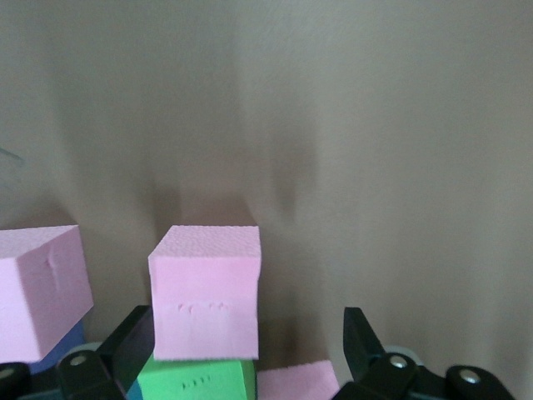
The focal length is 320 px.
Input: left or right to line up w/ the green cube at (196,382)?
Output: left
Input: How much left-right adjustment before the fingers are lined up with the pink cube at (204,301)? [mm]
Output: 23 mm to the left
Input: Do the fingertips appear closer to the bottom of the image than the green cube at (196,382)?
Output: no
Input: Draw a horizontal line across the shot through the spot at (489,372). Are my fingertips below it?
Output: no
